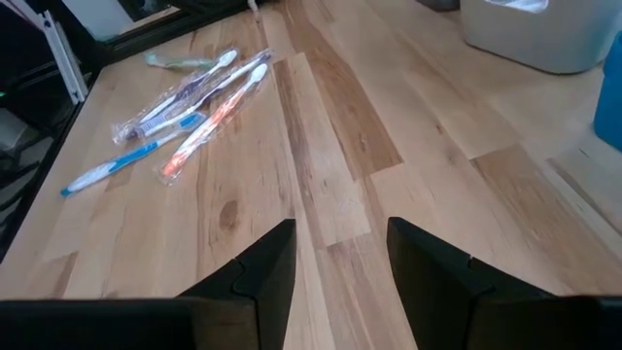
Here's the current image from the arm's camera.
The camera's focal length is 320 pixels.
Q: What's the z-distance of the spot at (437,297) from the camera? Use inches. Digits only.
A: 2.8
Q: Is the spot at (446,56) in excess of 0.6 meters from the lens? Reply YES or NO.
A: NO
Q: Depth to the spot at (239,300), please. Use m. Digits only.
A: 0.055
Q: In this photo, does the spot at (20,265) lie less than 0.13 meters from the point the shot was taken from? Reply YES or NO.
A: NO
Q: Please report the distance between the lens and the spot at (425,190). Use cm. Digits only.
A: 23.2
